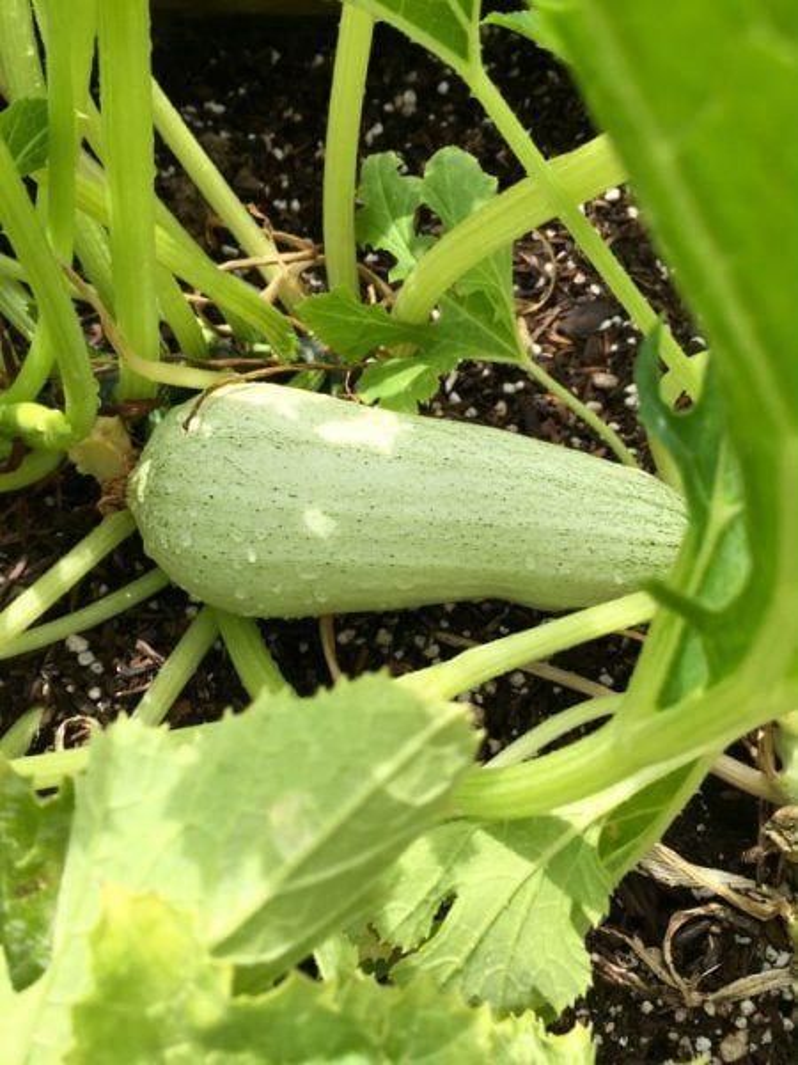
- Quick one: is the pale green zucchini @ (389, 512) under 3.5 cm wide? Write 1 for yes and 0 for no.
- 0
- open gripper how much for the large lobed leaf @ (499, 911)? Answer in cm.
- 7 cm
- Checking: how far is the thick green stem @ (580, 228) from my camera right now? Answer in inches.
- 24 in
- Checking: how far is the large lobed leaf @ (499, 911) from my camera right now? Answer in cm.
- 63 cm
